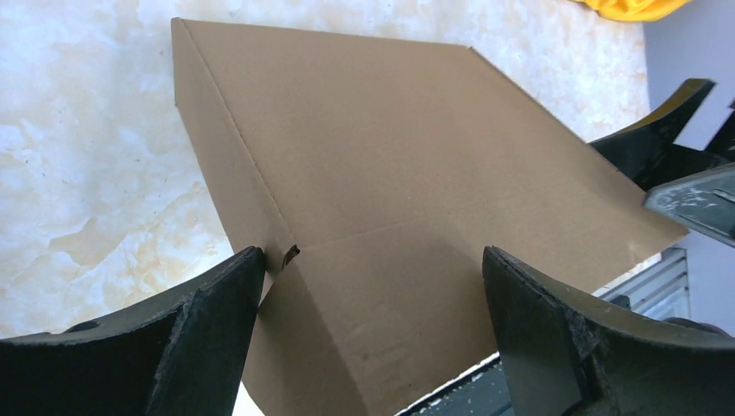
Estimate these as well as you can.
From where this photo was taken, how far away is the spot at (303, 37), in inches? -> 10 inches
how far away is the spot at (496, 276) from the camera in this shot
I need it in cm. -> 13 centimeters
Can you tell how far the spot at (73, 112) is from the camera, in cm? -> 25 centimeters
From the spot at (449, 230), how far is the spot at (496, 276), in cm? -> 4 centimeters
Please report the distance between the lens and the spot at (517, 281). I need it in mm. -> 112 millimeters
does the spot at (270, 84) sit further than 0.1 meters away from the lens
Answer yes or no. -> yes
